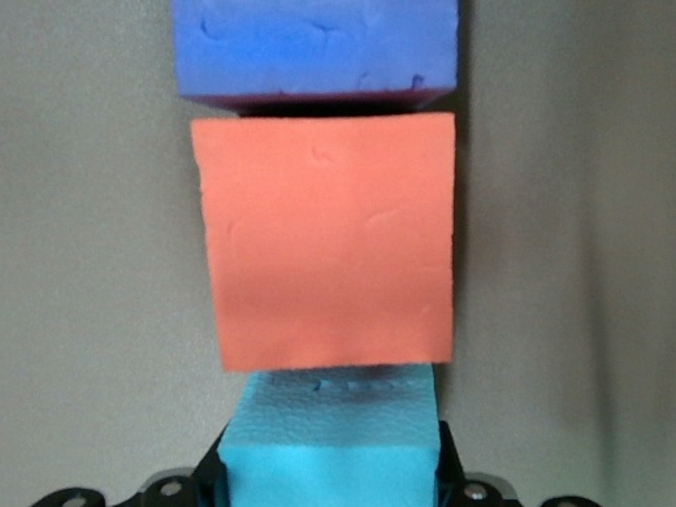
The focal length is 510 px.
Q: Distance from camera: which is greater, the point at (229, 441) or the point at (572, 22)?
A: My answer is the point at (572, 22).
Q: The orange-red cube at (325, 252) and the point at (191, 112): which of them is farther from the lens?
A: The point at (191, 112) is the more distant one.
Q: Between the orange-red cube at (325, 252) and the purple cube at (313, 18), how far is it?
A: It comes to 5 cm.
Q: What distance is the purple cube at (313, 18) from the camera at?
A: Somewhere near 11 cm.
Q: Taking depth into account, what's the distance between the point at (229, 441) and the point at (326, 356)?
A: They're about 4 cm apart.
Q: Farther one, the point at (326, 356) or the point at (167, 4)?
A: The point at (167, 4), I'd say.
Q: Guess how far the point at (592, 277) is from the lens.
A: Estimated at 18 cm.
Q: depth of the point at (631, 241)
A: Close to 18 cm.
